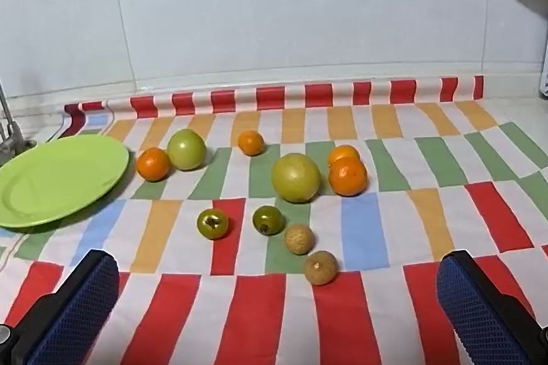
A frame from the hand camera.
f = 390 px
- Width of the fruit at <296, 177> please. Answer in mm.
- 50mm or so.
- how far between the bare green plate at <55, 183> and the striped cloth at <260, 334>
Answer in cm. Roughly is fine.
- Looks like 35cm.
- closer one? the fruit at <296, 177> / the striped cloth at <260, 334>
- The striped cloth is nearer the lens.
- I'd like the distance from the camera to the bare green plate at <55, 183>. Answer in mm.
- 453mm or so.
